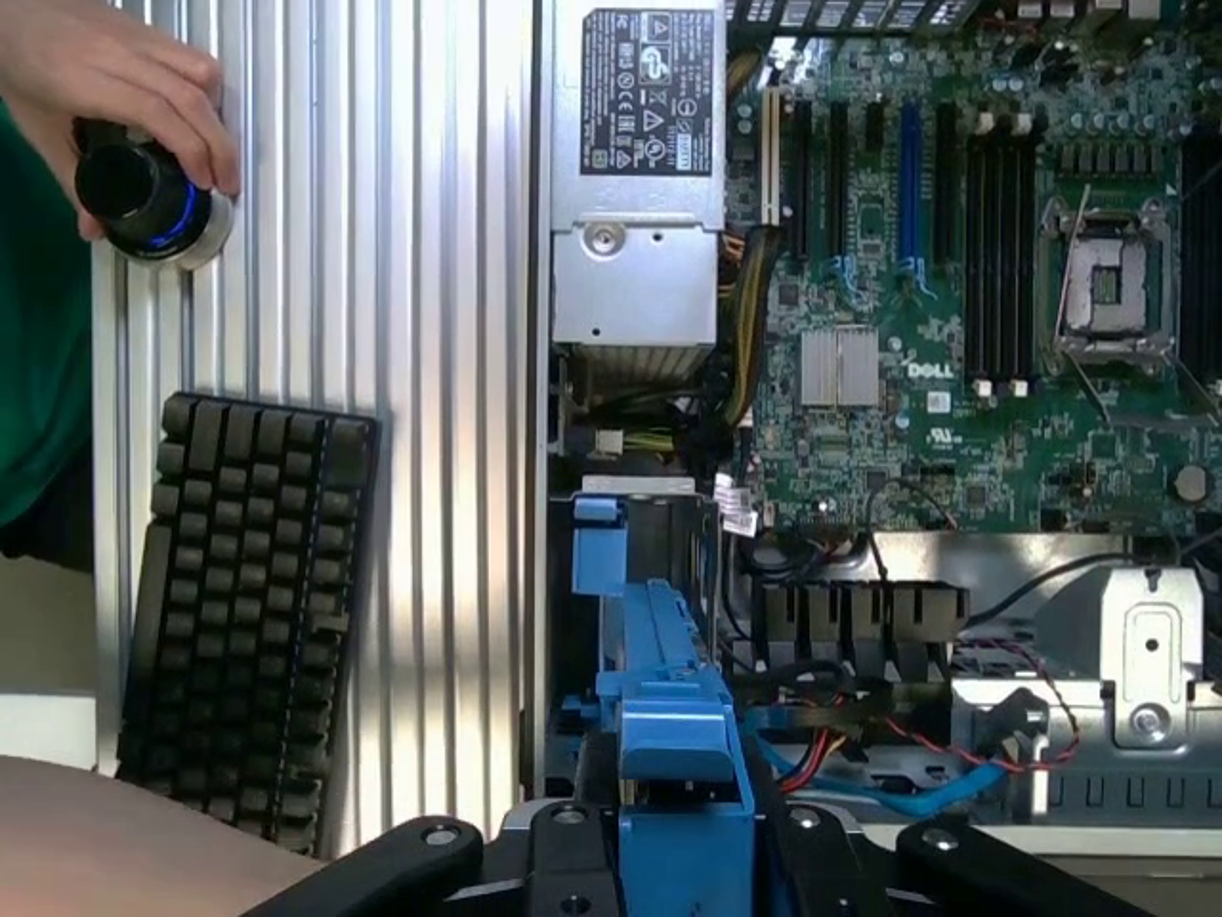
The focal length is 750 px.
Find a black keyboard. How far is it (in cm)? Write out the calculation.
Pixel: (260, 495)
Edge pixels: (138, 608), (344, 636)
Apparent size = sqrt((344 - 138)**2 + (636 - 608)**2) = 208 px
True size ~ 11.6 cm
Depth = focal length * true size / apparent size = 750 * 11.6 / 208 = 41.8 cm
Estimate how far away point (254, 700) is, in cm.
42.0
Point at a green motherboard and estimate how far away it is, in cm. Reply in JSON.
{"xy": [995, 300], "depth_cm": 42.0}
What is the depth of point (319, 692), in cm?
41.7
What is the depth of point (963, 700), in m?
0.348
